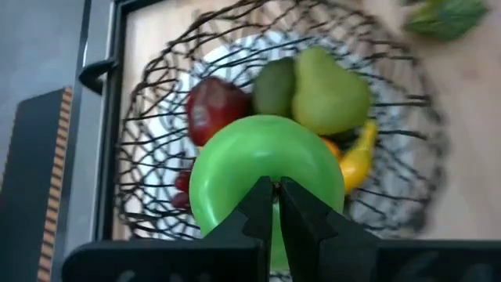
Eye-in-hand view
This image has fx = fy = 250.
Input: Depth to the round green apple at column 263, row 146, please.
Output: 11.1 cm
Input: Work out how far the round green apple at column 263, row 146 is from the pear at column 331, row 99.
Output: 15.0 cm
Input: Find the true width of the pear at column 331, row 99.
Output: 7.1 cm
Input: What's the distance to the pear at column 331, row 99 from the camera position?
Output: 23.7 cm
